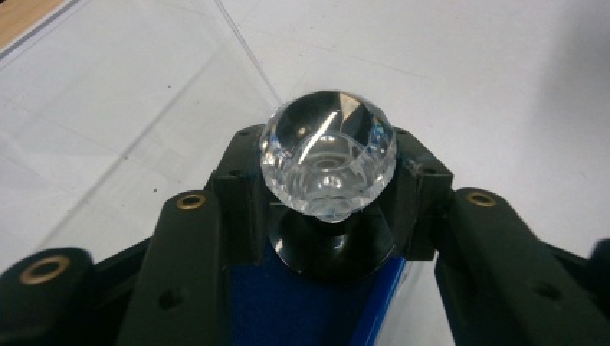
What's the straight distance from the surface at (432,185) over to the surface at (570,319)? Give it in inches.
Roughly 1.5 inches.
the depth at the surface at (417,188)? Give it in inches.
Roughly 3.1 inches.
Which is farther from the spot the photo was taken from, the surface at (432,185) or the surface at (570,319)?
The surface at (432,185).
